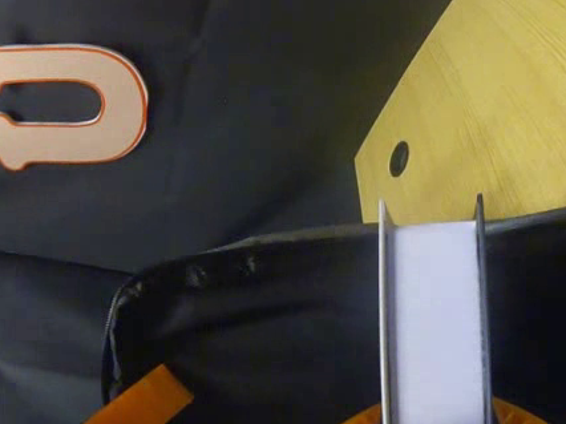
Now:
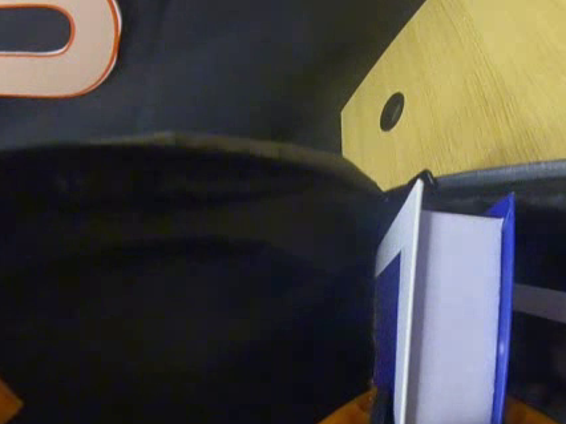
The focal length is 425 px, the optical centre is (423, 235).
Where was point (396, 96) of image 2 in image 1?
[401, 144]
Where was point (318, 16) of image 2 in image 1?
[322, 76]
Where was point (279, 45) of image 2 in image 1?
[292, 104]
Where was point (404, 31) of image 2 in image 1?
[401, 80]
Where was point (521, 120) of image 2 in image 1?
[504, 163]
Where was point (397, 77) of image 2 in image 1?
[401, 127]
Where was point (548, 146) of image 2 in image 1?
[526, 185]
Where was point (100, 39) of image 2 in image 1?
[129, 110]
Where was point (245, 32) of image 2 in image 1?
[260, 95]
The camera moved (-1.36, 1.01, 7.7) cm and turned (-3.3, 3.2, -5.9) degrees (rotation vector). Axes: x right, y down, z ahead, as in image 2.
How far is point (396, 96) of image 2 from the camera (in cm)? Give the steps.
In image 1: (401, 144)
Lens distortion: too large to triangulate
Depth by eye ~ 51.9 cm
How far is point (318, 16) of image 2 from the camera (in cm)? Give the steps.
In image 1: (322, 76)
Lens distortion: too large to triangulate
Depth by eye ~ 48.7 cm
